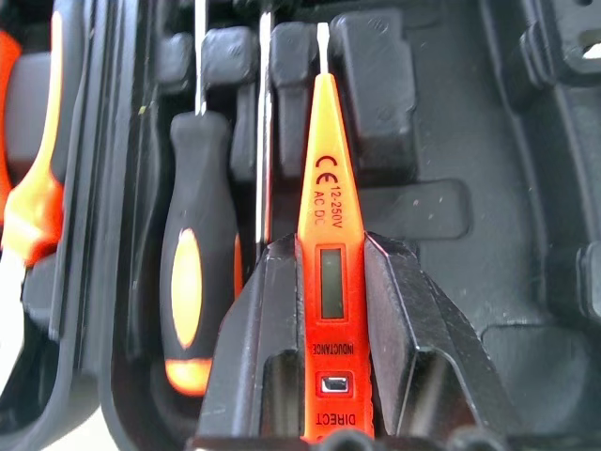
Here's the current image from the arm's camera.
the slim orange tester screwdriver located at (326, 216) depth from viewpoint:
9.3cm
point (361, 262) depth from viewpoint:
9.0cm
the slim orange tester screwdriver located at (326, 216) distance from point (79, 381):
8.3cm
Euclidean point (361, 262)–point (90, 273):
7.8cm
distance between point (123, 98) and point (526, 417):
15.2cm
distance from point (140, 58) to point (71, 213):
5.5cm
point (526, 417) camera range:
10.1cm
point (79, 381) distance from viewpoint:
10.2cm
